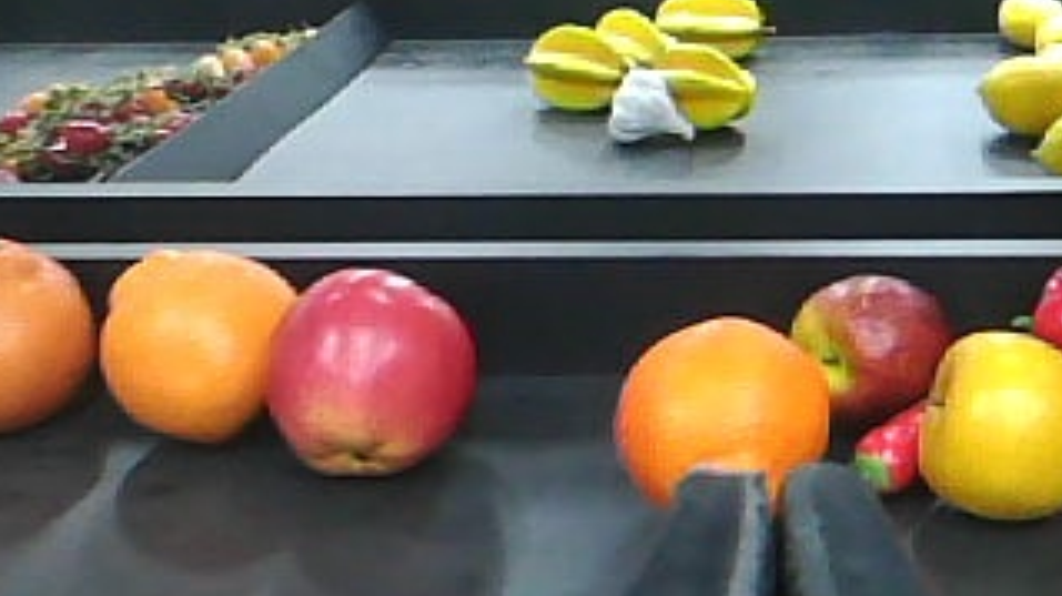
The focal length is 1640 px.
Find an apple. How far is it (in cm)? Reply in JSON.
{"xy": [371, 381], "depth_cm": 74.8}
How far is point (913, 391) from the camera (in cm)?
79.4
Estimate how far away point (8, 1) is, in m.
1.696
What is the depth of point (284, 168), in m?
1.260
